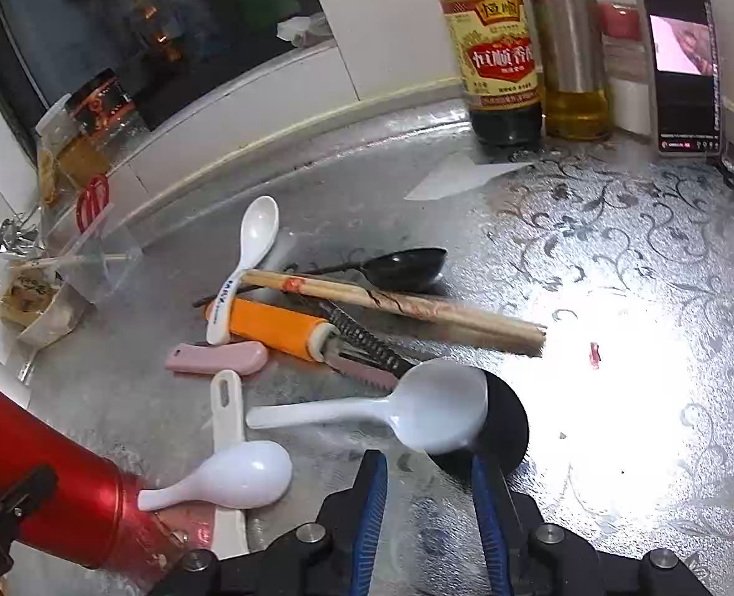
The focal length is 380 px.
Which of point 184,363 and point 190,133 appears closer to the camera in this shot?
point 184,363

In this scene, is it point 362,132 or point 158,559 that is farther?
point 362,132

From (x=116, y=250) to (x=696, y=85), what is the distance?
630mm

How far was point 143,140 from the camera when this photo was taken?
429mm

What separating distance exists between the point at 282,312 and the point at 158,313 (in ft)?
0.600

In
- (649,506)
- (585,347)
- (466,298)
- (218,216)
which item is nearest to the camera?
(649,506)

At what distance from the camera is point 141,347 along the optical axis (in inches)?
11.84

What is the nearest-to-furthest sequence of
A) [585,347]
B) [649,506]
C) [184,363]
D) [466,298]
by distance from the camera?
1. [649,506]
2. [585,347]
3. [466,298]
4. [184,363]

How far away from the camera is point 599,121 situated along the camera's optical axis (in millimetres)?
257

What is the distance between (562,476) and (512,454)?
0.029m

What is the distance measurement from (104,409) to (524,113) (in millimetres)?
430

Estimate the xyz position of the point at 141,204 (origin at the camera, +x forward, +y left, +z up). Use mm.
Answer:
(448, 310, 138)

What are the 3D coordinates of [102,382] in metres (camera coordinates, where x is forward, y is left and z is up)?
(0.298, 0.259, -0.067)

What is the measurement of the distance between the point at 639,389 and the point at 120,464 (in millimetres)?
320

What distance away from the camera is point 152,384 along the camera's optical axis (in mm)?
257

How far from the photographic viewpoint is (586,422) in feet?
0.420

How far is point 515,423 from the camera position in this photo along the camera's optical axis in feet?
0.390

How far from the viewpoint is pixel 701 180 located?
0.640 ft

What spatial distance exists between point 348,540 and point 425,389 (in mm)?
75

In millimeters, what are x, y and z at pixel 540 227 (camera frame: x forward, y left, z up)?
(213, -103, 46)

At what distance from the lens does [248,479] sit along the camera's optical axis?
0.507 feet

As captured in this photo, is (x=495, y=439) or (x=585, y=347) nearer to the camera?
(x=495, y=439)

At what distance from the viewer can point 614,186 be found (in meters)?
0.218
